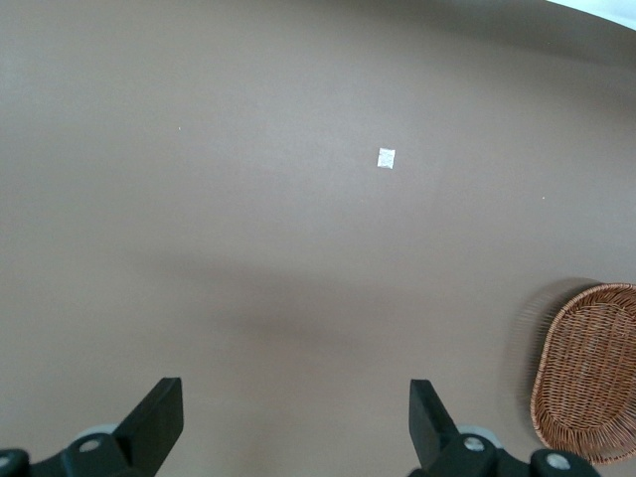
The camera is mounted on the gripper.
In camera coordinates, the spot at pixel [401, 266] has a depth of 0.61 m.
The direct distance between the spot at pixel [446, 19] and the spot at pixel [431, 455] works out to 0.61 m.
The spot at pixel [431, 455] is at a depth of 0.11 m.
